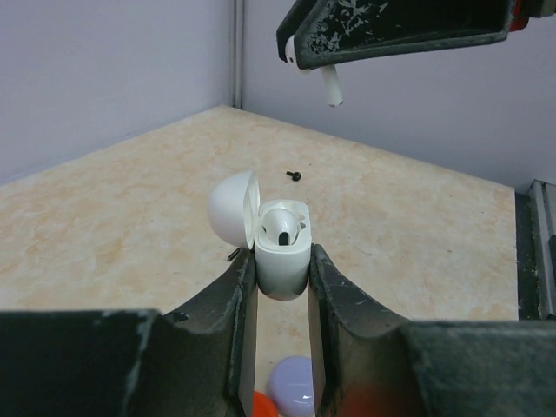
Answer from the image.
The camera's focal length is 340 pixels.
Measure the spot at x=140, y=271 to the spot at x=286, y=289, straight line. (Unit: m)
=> 0.320 m
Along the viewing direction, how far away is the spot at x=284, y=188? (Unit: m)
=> 0.570 m
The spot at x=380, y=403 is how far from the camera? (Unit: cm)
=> 4.5 cm
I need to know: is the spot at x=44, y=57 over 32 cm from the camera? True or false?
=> true
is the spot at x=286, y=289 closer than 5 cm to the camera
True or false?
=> false
